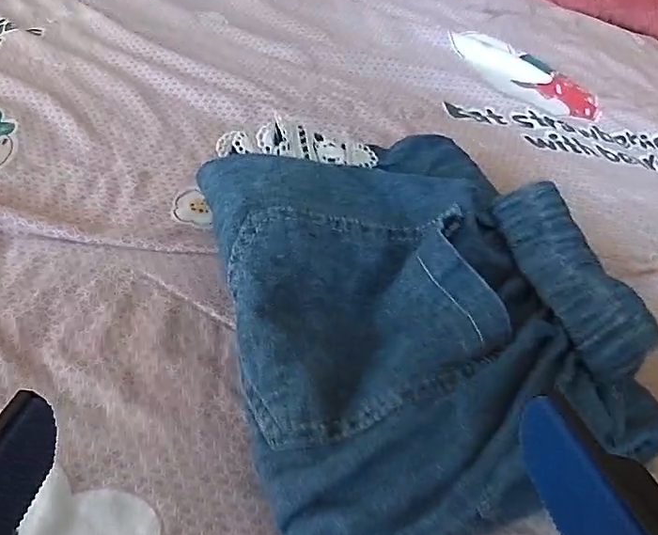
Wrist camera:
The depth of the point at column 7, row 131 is 30.4 centimetres.
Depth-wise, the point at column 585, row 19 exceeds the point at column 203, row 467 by 48.6 centimetres.
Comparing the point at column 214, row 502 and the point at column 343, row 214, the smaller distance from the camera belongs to the point at column 214, row 502.
